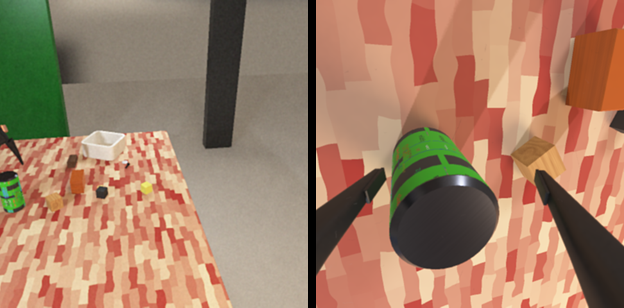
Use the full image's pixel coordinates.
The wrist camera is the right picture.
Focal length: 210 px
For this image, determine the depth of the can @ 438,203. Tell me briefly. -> Roughly 11.5 cm.
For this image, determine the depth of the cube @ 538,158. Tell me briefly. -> Roughly 23.1 cm.
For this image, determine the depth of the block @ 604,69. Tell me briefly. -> Roughly 20.6 cm.
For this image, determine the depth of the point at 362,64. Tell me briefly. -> Roughly 18.7 cm.
